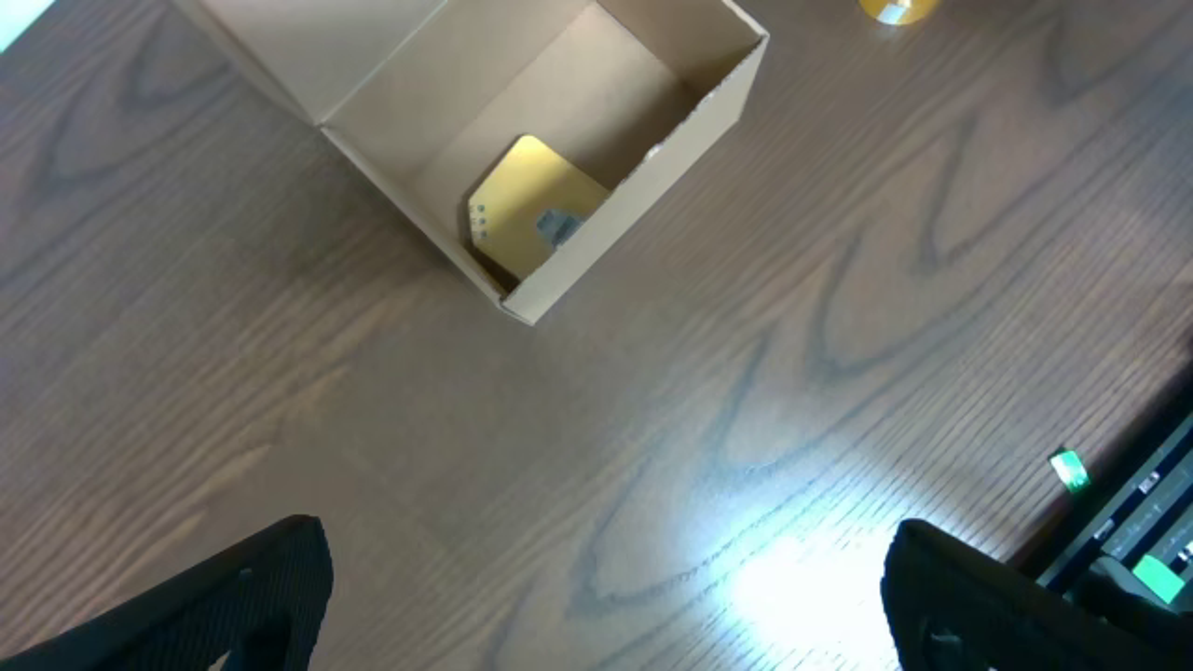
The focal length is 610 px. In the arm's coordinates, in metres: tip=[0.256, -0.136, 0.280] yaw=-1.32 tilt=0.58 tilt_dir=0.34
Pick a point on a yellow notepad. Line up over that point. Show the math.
Yellow notepad: at (535, 183)
Where the gripper would land: (623, 443)
Offset right in the image ~ -0.057 m
Offset up in the image ~ 0.164 m
Image right, in the arm's axes = (cos(yaw), sin(yaw)) = (cos(-1.32), sin(-1.32)) = (0.248, -0.969)
Image up, in the arm's axes = (-sin(yaw), cos(yaw)) = (0.969, 0.248)
Move = offset right * image right + offset up * image up = -0.057 * (0.248, -0.969) + 0.164 * (0.969, 0.248) = (0.145, 0.096) m
Goal = tip + move = (0.256, -0.136) + (0.145, 0.096) = (0.401, -0.040) m
Distance to move = sqrt(0.145**2 + 0.096**2) = 0.174 m
Lined up to begin with (within 0.02 m)? 0.174 >= 0.02, so no
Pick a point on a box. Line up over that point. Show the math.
Box: at (424, 81)
Where the gripper would land: (623, 443)
Offset right in the image ~ -0.114 m
Offset up in the image ~ 0.206 m
Image right, in the arm's axes = (cos(yaw), sin(yaw)) = (cos(-1.32), sin(-1.32)) = (0.248, -0.969)
Image up, in the arm's axes = (-sin(yaw), cos(yaw)) = (0.969, 0.248)
Move = offset right * image right + offset up * image up = -0.114 * (0.248, -0.969) + 0.206 * (0.969, 0.248) = (0.171, 0.162) m
Goal = tip + move = (0.256, -0.136) + (0.171, 0.162) = (0.427, 0.026) m
Distance to move = sqrt(0.171**2 + 0.162**2) = 0.236 m
Lined up to begin with (within 0.02 m)? 0.236 >= 0.02, so no
